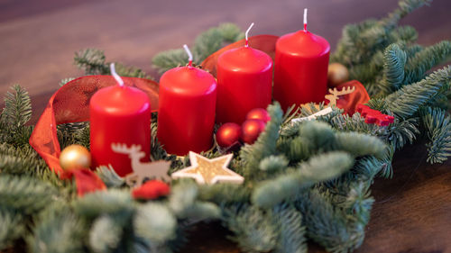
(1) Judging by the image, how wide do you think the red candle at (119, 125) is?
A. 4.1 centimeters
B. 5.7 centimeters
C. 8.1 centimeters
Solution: A. 4.1 centimeters
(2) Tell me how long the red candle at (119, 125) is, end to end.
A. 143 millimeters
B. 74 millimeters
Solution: B. 74 millimeters
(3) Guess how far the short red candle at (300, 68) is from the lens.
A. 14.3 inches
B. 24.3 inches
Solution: B. 24.3 inches
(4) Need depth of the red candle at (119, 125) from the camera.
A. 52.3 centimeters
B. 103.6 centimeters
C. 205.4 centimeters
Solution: A. 52.3 centimeters
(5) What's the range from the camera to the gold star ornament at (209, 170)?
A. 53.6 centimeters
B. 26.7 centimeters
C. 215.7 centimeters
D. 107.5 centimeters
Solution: A. 53.6 centimeters
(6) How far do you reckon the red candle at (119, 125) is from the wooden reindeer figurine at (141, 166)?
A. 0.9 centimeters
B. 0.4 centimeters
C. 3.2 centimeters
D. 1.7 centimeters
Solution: C. 3.2 centimeters
